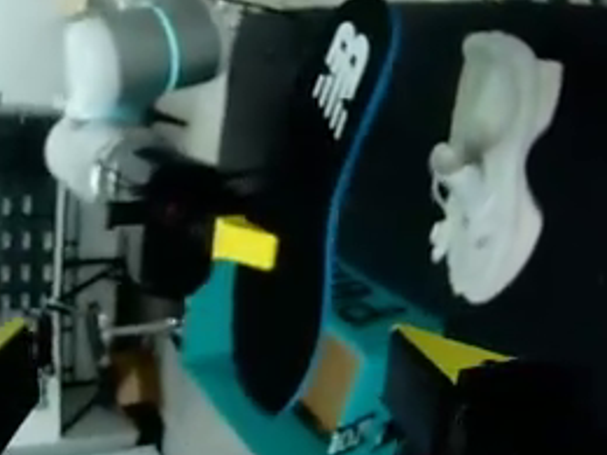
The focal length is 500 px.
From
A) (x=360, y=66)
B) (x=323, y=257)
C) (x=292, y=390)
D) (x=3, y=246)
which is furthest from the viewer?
(x=3, y=246)

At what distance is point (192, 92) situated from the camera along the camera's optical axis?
2876mm

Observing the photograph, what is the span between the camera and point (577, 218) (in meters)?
0.477

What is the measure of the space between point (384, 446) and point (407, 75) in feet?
1.693

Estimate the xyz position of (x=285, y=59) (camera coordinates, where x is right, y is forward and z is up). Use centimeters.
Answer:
(-2.7, 86.0, 30.3)

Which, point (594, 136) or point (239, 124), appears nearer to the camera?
point (594, 136)

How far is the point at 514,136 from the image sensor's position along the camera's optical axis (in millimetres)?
456

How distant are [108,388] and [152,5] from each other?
3.703 metres

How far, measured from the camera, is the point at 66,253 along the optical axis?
320.0 cm

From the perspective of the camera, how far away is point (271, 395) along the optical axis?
309 millimetres

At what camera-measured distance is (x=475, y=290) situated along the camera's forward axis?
53.3 cm

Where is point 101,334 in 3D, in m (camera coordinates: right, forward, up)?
(-1.110, 2.589, -0.640)

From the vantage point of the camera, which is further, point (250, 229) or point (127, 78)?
point (127, 78)

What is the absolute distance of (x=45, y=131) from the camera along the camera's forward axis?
7.985 ft

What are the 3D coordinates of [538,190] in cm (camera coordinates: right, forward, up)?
(26.7, 51.4, 3.2)

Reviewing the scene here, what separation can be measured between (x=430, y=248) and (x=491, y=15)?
0.997ft

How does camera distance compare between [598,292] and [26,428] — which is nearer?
[598,292]

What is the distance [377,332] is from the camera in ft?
1.882

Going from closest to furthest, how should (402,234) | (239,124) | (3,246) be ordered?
(402,234) → (239,124) → (3,246)

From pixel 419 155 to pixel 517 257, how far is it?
0.204 meters

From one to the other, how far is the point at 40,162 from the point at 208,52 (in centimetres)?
241.2

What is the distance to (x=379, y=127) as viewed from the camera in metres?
0.698

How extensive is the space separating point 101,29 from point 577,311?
0.577m
